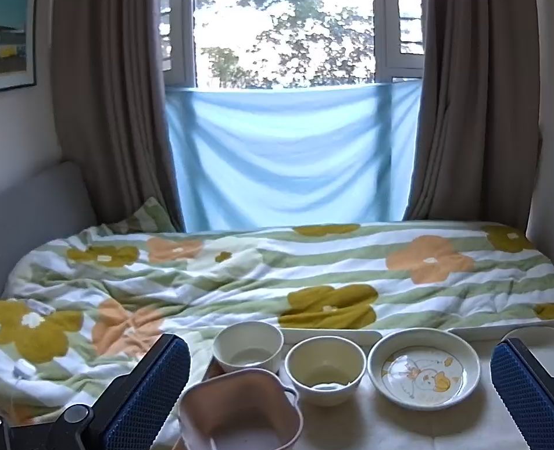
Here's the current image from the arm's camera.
Of the pink square bowl near (240, 419) and the flowered quilt near (284, 282), which is a longer way from the camera?
flowered quilt
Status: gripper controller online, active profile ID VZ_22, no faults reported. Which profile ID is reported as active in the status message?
VZ_22
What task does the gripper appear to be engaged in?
It appears to be preparing to handle the dishware set out in front of it.
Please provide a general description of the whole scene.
The photo shows a bedroom with a bed covered in striped, floral bedding beneath a window framed by dark curtains. In the foreground, several bowls and a shallow dish with a cartoon print rest on a pale surface between two dark blue gripper fingers. Foliage is visible outside through the upper part of the window.
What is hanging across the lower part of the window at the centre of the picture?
It is a light blue piece of fabric.
